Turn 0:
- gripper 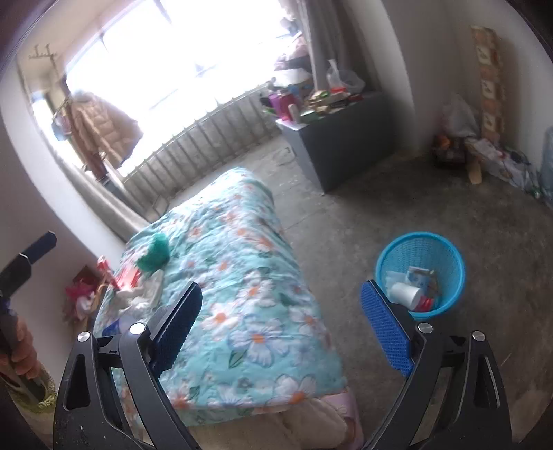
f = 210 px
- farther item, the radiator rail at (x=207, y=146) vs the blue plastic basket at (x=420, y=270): radiator rail
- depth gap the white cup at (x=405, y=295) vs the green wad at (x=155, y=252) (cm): 6.8
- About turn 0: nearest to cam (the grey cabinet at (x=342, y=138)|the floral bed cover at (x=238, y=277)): floral bed cover
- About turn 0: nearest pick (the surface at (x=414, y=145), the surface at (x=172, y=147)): surface at (x=414, y=145)
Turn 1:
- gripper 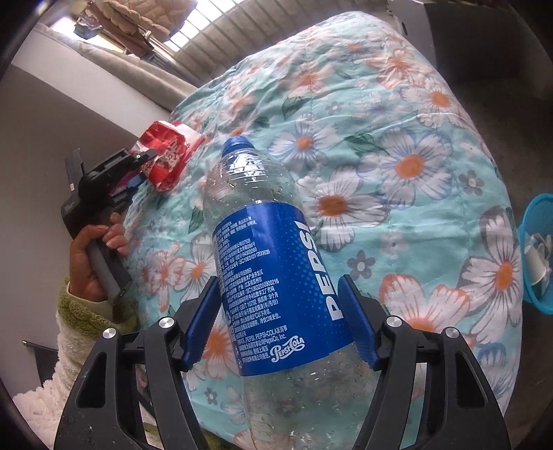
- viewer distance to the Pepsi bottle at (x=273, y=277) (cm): 9.3
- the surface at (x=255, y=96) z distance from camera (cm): 23.5
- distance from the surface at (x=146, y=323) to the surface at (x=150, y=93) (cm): 132.2
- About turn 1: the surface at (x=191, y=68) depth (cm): 165.5
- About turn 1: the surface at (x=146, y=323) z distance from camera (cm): 21.8
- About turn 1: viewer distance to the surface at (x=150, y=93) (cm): 90.5
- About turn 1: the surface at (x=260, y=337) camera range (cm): 8.2
